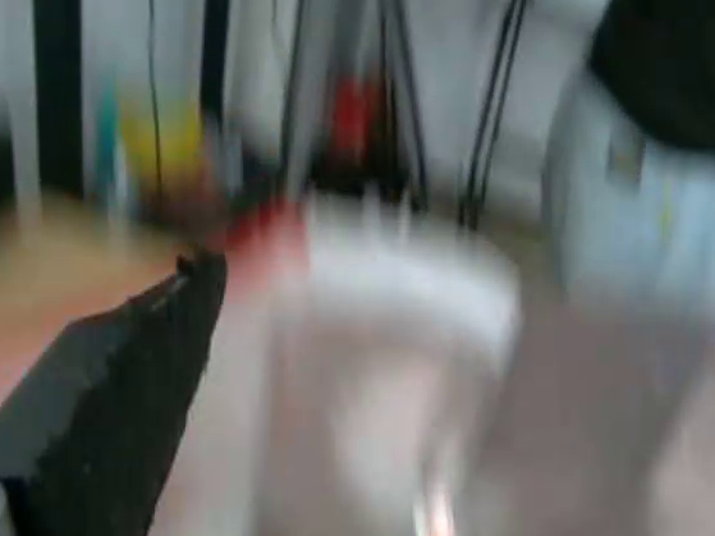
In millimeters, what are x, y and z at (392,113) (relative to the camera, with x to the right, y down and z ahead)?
(138, -458, 2442)

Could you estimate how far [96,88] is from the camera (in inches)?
39.90

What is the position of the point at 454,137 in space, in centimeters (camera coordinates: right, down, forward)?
(43.2, -43.4, 271.5)

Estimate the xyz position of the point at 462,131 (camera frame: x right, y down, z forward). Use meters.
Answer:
(0.463, -0.453, 2.698)

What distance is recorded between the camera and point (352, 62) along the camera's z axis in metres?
2.488

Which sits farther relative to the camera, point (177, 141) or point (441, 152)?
point (441, 152)

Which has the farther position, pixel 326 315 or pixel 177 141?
pixel 177 141

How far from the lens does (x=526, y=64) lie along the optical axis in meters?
2.486

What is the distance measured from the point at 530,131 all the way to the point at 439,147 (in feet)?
1.349

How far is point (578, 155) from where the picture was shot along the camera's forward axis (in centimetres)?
87.7

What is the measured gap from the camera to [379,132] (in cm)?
247.0

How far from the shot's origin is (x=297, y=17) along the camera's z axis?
1707mm

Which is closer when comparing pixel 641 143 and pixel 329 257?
pixel 329 257

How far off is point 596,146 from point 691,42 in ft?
0.531

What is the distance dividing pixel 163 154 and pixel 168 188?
0.130 ft

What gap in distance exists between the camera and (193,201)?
3.158ft

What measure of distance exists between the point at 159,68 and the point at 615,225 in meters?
0.827

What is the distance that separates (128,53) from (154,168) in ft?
0.787

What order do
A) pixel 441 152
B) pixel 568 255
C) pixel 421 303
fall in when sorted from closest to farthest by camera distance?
pixel 421 303 < pixel 568 255 < pixel 441 152

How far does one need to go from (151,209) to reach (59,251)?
0.267 metres

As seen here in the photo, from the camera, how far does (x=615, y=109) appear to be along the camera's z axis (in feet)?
2.698

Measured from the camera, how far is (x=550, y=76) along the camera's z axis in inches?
98.00

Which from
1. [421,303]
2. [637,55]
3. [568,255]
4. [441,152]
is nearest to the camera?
[421,303]
